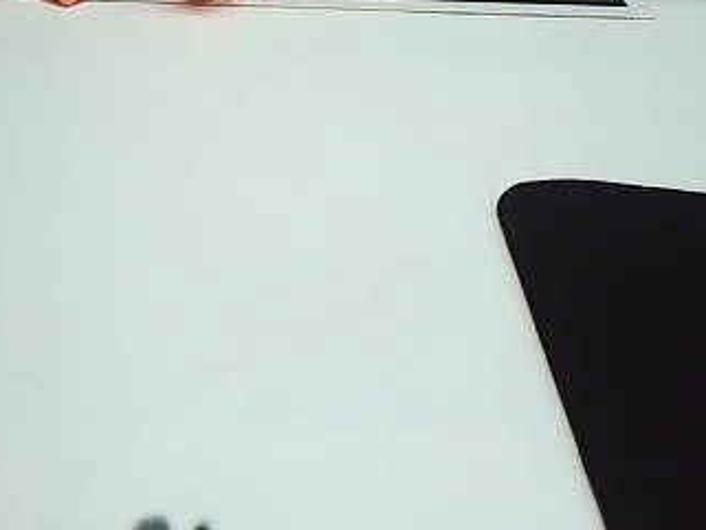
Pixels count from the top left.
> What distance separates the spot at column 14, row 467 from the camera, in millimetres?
288 mm
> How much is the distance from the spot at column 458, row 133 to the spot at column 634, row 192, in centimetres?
8.3 cm
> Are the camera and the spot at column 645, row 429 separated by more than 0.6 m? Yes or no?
no
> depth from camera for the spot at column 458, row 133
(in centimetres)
46.4 cm
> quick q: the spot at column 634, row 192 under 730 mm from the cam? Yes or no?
yes
